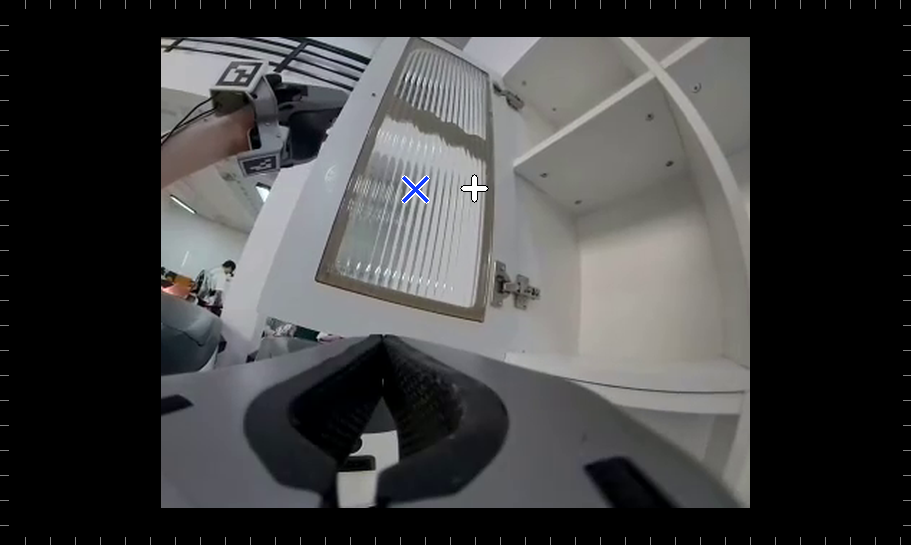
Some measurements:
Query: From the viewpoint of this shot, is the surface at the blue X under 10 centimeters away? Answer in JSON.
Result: {"result": false}
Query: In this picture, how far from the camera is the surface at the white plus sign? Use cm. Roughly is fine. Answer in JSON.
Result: {"result_cm": 32}
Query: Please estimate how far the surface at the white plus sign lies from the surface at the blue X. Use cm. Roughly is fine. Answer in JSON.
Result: {"result_cm": 10}
